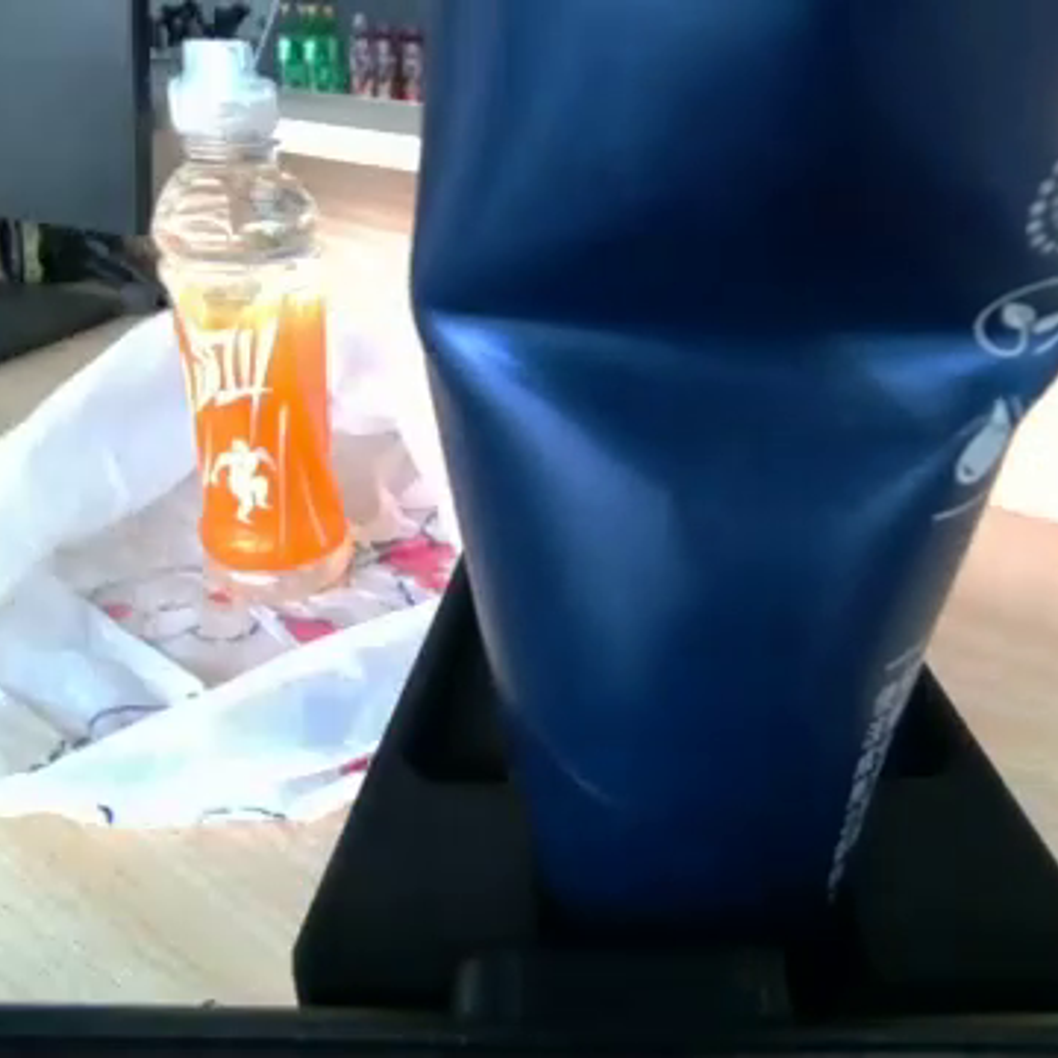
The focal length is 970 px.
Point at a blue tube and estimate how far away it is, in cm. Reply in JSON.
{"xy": [759, 216], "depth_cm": 4.2}
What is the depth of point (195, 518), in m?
0.502
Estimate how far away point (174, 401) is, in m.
0.489
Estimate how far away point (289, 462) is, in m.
0.432
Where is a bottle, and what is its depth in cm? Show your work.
Position in the image: (236, 216)
Endpoints: (178, 328), (324, 313)
Apparent span = √((324 - 178)² + (328 - 313)²) = 147 px
Real span ≈ 5.9 cm
Distance from the camera = focal length × real span / apparent span = 970 × 5.9 / 147 = 38.9 cm
